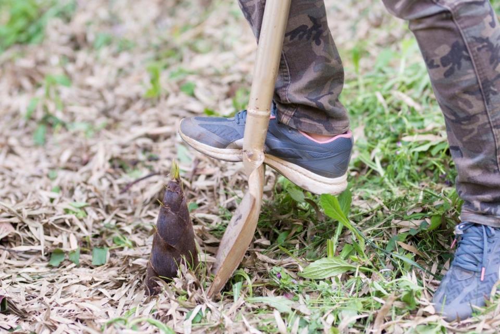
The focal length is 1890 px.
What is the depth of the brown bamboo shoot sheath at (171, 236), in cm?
268.2
